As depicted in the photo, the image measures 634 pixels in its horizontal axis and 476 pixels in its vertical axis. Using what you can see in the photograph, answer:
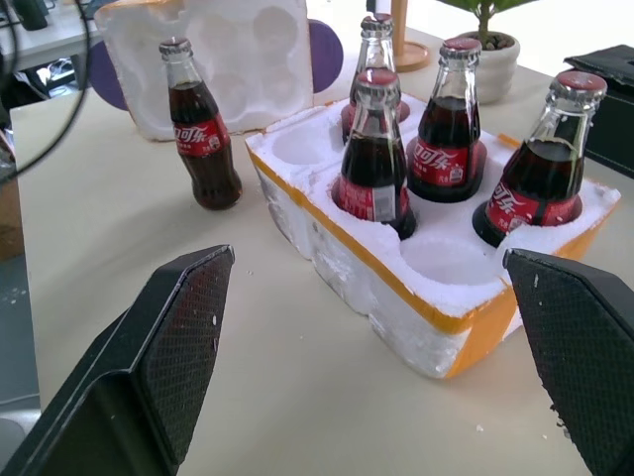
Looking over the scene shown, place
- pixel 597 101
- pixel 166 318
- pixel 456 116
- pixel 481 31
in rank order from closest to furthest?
pixel 166 318, pixel 597 101, pixel 456 116, pixel 481 31

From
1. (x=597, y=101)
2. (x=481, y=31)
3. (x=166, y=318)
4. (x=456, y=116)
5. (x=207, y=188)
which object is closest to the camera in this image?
(x=166, y=318)

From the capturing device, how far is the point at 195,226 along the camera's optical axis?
0.431m

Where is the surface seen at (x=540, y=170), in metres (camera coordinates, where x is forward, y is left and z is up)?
(0.248, -0.146, 0.044)

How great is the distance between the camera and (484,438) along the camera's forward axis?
253mm

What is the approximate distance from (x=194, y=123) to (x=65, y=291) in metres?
0.207

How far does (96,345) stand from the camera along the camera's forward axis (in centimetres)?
6.1

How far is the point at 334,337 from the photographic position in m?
0.318

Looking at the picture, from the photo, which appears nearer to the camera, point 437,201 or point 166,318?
point 166,318

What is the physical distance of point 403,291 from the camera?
0.787 feet

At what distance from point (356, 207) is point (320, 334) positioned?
111mm

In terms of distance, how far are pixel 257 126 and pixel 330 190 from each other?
0.301 m

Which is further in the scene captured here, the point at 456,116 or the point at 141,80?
the point at 141,80

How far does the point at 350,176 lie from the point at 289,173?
0.063 metres

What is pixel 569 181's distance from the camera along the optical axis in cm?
24.7

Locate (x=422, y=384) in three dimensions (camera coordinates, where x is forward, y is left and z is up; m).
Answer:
(0.283, -0.080, -0.106)

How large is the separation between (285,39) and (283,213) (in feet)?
0.866

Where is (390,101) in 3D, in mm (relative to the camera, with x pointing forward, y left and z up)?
(246, -49, 87)

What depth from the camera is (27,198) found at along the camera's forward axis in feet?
1.617

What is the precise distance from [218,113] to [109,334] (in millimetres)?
360

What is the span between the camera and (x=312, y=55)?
1.795 feet

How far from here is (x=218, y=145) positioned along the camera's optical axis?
0.396 meters

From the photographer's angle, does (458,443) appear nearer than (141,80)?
Yes
